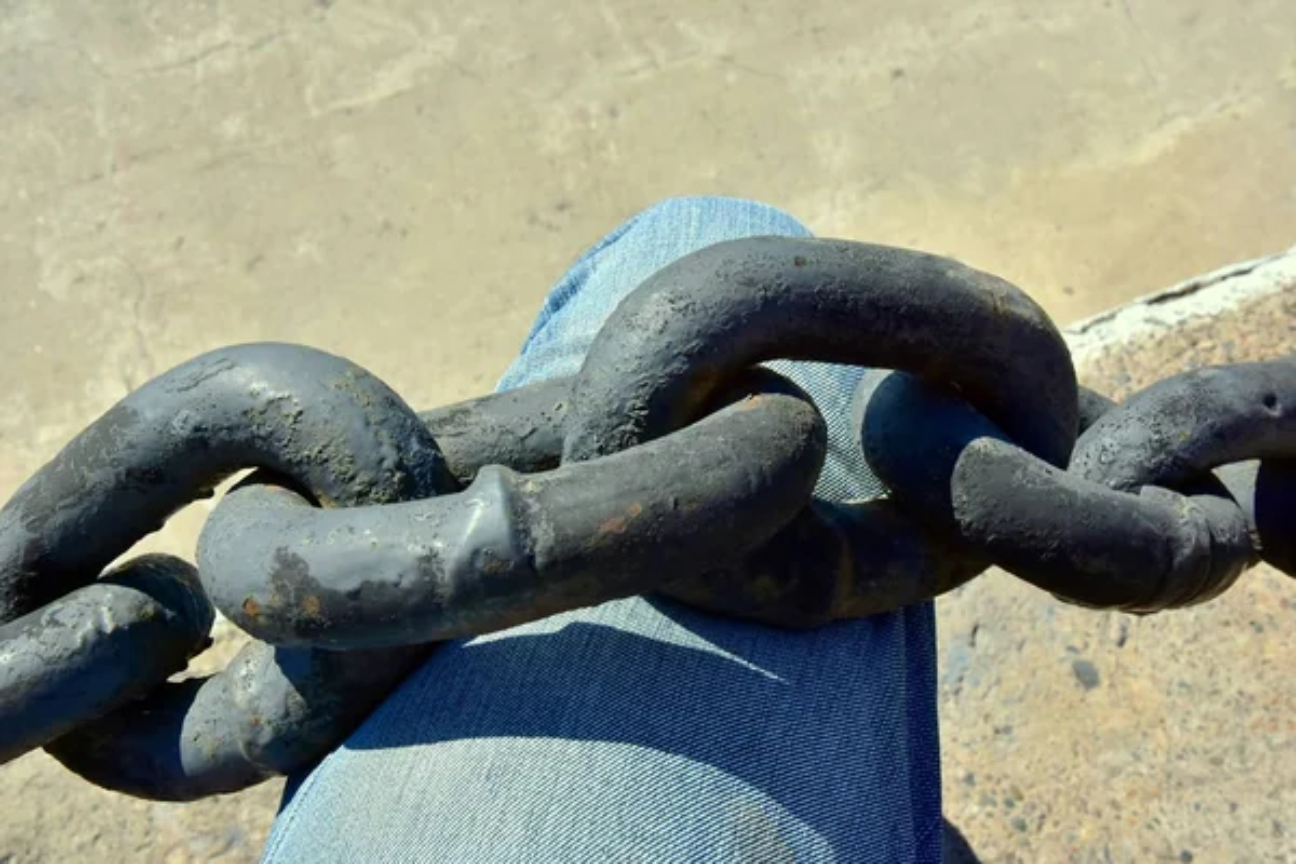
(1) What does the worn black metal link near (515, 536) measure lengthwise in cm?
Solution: 17.5
